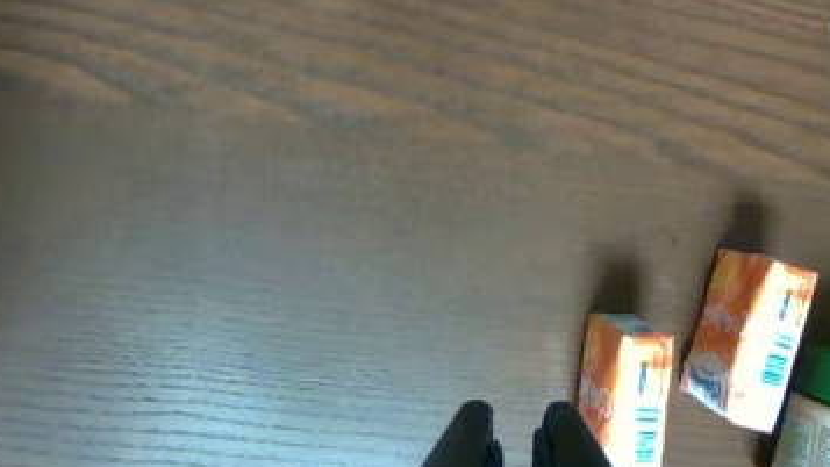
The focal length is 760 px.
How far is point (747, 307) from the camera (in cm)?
33.7
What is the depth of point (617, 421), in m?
0.319
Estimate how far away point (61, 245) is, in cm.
31.6
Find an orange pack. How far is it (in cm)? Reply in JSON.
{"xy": [745, 347], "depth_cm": 33.2}
